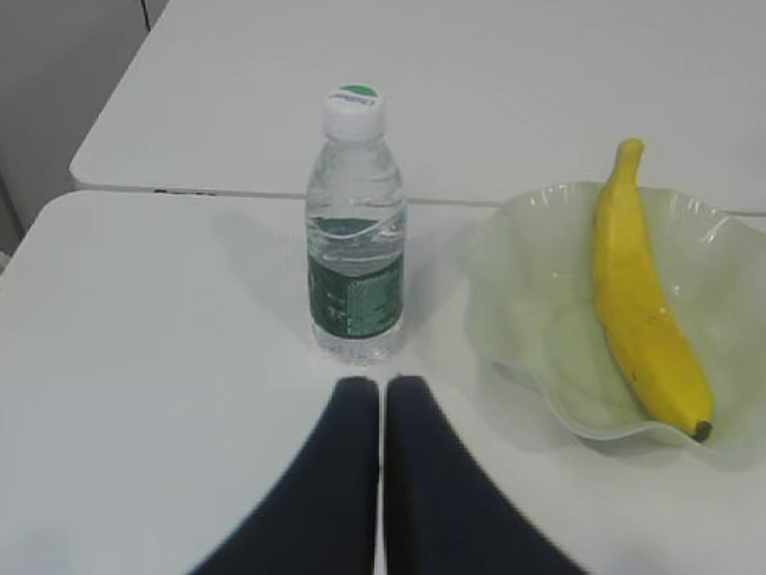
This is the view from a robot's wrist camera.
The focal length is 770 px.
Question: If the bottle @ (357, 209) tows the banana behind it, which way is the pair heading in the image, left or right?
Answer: Left

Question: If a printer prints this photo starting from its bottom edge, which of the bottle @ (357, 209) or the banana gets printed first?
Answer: The banana

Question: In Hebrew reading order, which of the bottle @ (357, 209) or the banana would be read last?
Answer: The bottle

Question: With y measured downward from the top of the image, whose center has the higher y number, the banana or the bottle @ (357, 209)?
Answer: The banana

